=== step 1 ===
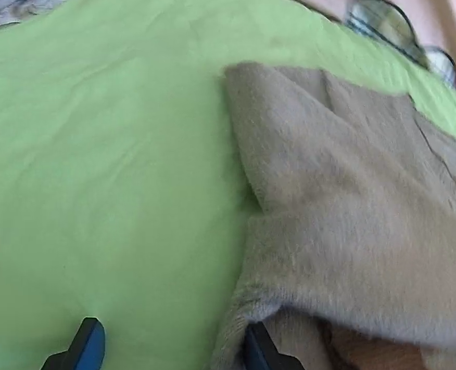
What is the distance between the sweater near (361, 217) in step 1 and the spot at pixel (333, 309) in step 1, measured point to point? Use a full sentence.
Measured point to point, the sweater near (361, 217) in step 1 and the spot at pixel (333, 309) in step 1 are 4.7 centimeters apart.
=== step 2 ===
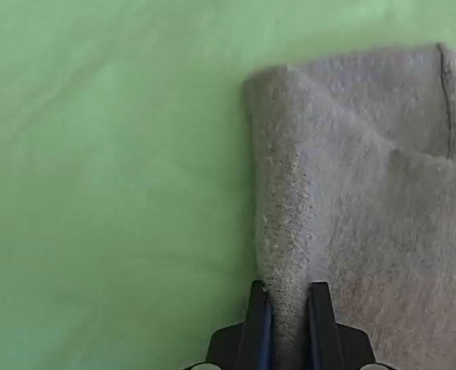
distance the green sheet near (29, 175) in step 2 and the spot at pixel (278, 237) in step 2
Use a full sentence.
The 3D distance between the green sheet near (29, 175) in step 2 and the spot at pixel (278, 237) in step 2 comes to 8.6 centimeters.
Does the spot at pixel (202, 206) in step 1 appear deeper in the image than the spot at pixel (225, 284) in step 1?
yes
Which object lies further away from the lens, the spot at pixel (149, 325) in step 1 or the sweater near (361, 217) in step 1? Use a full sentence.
In terms of distance to the camera, between the spot at pixel (149, 325) in step 1 and the sweater near (361, 217) in step 1 the larger belongs to the sweater near (361, 217) in step 1.
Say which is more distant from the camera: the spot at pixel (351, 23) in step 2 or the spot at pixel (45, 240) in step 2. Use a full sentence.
Of the spot at pixel (351, 23) in step 2 and the spot at pixel (45, 240) in step 2, the one sitting further away is the spot at pixel (351, 23) in step 2.
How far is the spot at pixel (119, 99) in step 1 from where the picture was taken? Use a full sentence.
The spot at pixel (119, 99) in step 1 appears at a camera distance of 18.2 centimeters.
